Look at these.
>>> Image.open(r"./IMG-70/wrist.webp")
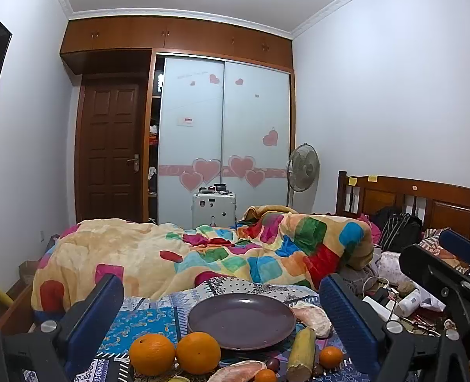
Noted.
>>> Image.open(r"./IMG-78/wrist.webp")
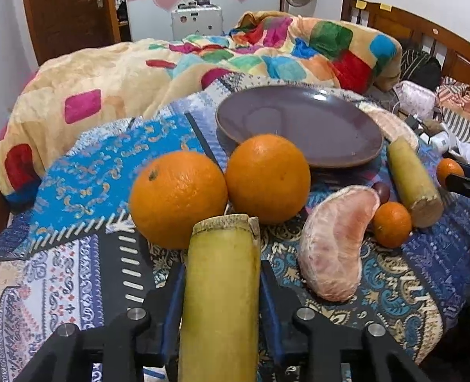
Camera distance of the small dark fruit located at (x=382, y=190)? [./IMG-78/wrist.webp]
18 cm or so.
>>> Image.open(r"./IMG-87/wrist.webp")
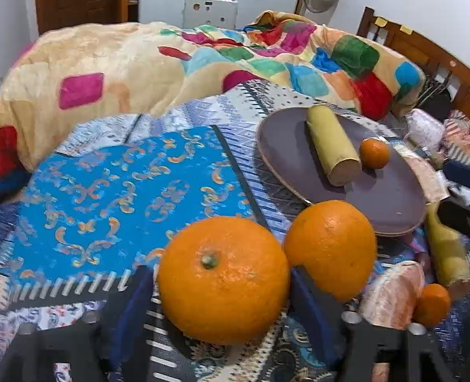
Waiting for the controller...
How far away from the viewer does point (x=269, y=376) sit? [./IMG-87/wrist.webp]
The camera is 10 cm from point (x=269, y=376).
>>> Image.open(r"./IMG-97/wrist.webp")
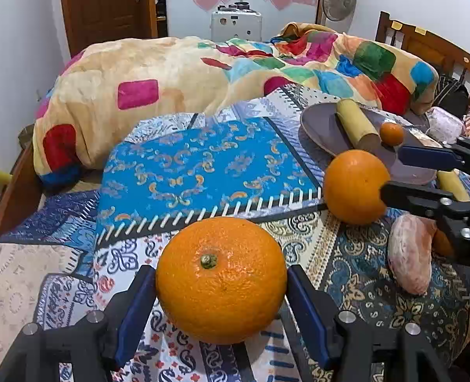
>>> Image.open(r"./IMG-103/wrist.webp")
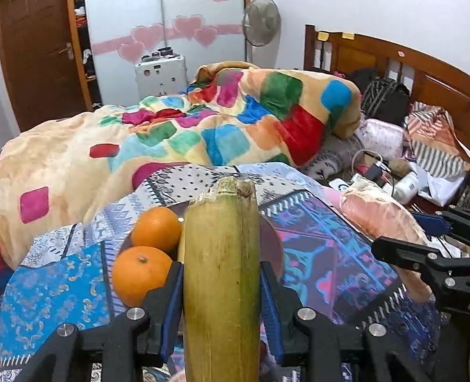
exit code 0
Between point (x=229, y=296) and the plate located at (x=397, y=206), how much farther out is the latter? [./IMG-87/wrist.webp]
Depth difference is 11 cm.
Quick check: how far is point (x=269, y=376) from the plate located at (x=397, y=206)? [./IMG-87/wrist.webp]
Looks like 20 cm.
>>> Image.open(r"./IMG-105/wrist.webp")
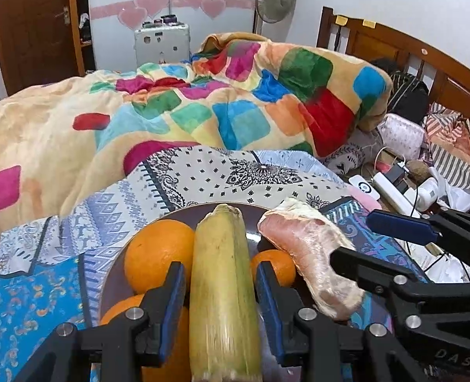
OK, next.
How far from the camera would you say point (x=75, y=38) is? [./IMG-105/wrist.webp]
It's roughly 118 cm from the lens.
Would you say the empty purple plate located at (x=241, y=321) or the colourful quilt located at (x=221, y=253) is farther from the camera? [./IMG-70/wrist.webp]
The colourful quilt is further.
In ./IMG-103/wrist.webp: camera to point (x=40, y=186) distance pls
Close to 44 cm.
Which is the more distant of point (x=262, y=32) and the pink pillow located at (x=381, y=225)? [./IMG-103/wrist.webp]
The farther one is point (x=262, y=32).
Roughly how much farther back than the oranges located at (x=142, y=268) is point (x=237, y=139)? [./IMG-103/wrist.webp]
Roughly 42 cm farther from the camera.
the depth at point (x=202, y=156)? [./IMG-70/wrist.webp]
230 cm or so.
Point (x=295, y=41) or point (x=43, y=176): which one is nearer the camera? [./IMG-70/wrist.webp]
Point (x=43, y=176) is nearer the lens.
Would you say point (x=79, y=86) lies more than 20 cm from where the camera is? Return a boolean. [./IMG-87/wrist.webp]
True
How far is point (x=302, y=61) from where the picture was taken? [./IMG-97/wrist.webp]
Maybe 69 cm.
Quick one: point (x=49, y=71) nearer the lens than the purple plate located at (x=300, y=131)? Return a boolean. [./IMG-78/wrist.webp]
False
